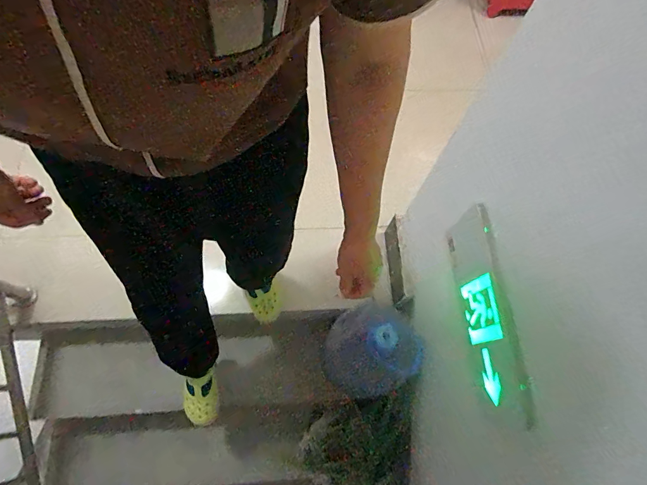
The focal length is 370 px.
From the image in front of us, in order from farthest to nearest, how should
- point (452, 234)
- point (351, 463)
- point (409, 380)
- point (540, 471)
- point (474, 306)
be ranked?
point (351, 463), point (409, 380), point (540, 471), point (452, 234), point (474, 306)

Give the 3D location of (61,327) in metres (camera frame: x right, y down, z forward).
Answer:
(-0.840, 0.273, 1.160)

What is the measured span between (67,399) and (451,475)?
1.204 metres

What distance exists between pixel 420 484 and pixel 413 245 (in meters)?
0.702

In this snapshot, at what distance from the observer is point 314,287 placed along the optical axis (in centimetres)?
120.3

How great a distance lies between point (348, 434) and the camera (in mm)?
1189

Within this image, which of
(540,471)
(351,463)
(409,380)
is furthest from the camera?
(351,463)

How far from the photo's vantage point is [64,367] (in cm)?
120.4

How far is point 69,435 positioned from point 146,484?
30.5 centimetres

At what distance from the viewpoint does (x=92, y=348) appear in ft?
4.145

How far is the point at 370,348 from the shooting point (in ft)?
3.804

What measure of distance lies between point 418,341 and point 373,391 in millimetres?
238

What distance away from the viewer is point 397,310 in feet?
3.600

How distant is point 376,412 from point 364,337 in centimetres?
22.5

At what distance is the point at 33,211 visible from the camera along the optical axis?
1.605 feet

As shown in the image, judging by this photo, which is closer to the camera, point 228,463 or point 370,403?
point 370,403

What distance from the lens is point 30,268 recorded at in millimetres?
1164

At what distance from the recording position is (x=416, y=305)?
41.26 inches

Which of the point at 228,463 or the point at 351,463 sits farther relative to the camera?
the point at 228,463

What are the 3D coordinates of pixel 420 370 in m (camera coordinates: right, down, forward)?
(0.272, 0.357, 1.039)

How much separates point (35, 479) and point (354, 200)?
4.495ft

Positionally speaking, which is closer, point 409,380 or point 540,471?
point 540,471

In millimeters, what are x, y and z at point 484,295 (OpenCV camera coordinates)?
(262, 87, 609)
